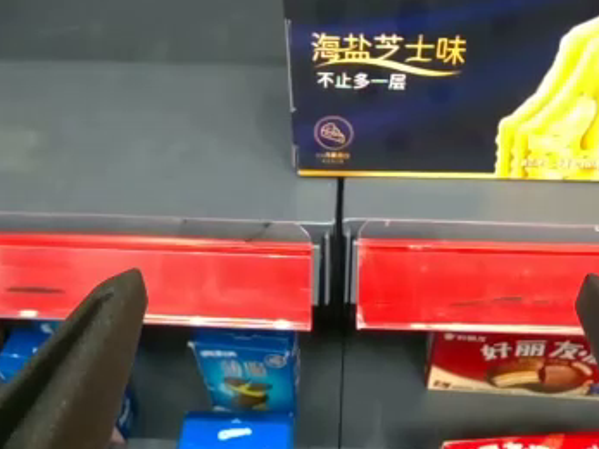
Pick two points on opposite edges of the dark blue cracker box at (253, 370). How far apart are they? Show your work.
Physical span ≈ 9.9 cm
Edge pixels: (198, 369), (296, 372)
Span in pixels = √((296 - 198)² + (372 - 369)²) = 98 px
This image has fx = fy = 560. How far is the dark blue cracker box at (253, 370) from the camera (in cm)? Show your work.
Distance from the camera = focal length × physical span / span in pixels = 560 × 9.9 / 98 = 56.6 cm
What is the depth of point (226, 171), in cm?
26.7
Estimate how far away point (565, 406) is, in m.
0.619
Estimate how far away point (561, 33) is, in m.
0.206
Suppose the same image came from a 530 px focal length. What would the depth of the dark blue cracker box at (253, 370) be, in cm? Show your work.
Distance from the camera = focal length × physical span / span in pixels = 530 × 9.9 / 98 = 53.5 cm
